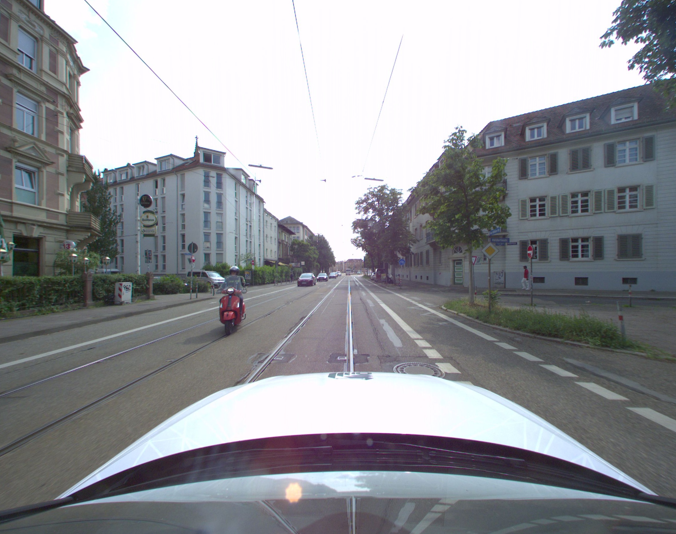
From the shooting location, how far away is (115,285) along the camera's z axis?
1297 centimetres

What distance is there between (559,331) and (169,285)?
22443mm

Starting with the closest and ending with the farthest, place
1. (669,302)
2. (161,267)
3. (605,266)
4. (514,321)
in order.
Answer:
(514,321), (669,302), (605,266), (161,267)

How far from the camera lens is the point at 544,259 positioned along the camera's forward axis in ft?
66.0

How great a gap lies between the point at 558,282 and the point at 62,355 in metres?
26.3

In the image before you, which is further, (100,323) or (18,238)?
(18,238)

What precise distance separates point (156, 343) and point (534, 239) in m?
24.6

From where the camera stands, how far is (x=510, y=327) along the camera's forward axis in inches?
277

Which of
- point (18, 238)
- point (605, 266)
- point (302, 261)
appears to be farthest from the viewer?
point (302, 261)

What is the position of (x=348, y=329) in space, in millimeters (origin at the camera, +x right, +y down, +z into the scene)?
(285, 1670, 7159)

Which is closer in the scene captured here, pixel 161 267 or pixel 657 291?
pixel 657 291

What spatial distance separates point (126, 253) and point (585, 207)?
55439mm

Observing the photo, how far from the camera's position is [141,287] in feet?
48.1

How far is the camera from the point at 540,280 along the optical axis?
20.4m

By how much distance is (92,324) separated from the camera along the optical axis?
898 cm

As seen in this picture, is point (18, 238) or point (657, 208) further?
point (657, 208)

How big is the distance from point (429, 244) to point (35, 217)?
28.9 metres

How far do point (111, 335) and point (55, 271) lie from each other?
45.3ft

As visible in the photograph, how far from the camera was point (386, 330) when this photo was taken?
22.0 feet

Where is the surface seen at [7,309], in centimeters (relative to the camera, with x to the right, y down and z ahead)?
(-1071, 137, 902)

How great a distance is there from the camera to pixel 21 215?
1437 cm

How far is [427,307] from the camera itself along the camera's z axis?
11154mm

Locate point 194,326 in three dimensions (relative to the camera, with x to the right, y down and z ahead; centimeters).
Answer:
(-411, 168, 779)
